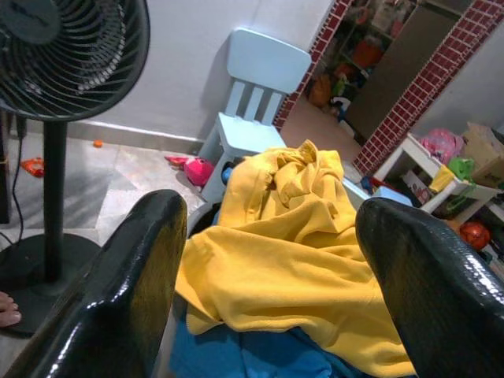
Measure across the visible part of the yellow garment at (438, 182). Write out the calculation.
Real span ≈ 13.9 cm
Endpoints: (432, 190), (449, 170)
Span in the image = sqrt((449 - 432)^2 + (190 - 170)^2) = 26 px
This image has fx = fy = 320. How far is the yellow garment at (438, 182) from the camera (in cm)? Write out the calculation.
Distance = focal length * real span / span in the image = 320 * 13.9 / 26 = 171.1 cm
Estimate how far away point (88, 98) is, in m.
0.45
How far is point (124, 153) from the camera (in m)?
1.35
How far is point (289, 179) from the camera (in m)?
0.38
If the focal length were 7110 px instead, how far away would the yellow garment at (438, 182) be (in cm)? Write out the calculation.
Distance = focal length * real span / span in the image = 7110 * 13.9 / 26 = 3801.1 cm
